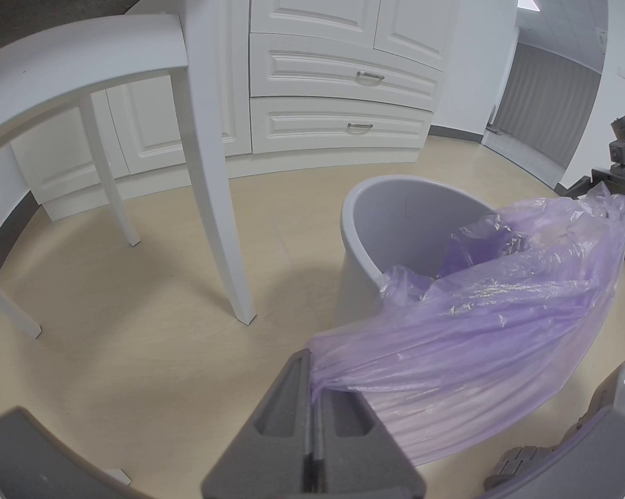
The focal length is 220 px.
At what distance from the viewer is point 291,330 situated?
34.3 cm

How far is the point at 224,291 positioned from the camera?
0.384m

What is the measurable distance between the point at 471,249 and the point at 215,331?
38.2cm

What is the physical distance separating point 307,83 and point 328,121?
157mm

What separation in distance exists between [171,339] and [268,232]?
1.029 ft

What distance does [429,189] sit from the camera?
9.94 inches

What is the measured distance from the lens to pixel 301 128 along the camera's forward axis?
2.154ft

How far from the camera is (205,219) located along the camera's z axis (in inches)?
7.78

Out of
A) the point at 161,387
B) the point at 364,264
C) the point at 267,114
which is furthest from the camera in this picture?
the point at 267,114

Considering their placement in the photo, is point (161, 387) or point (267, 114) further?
point (267, 114)

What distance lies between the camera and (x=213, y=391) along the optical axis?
10.17 inches

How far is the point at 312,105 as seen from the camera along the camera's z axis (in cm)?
60.9

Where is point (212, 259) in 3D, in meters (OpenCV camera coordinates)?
(-0.215, 0.021, 0.439)

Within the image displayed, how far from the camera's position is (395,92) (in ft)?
2.159

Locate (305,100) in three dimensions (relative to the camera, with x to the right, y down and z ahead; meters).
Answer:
(-0.020, -0.469, 0.591)

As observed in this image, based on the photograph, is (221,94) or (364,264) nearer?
(364,264)

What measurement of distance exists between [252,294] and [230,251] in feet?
0.588

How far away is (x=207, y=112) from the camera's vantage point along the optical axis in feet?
0.430

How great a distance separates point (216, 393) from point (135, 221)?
530mm

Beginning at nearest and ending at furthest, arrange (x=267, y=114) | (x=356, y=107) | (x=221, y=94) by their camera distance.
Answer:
(x=221, y=94)
(x=267, y=114)
(x=356, y=107)

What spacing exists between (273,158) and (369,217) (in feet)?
1.898

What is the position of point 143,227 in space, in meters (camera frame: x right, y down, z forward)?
(-0.462, -0.059, 0.492)

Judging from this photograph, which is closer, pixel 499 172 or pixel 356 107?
pixel 356 107
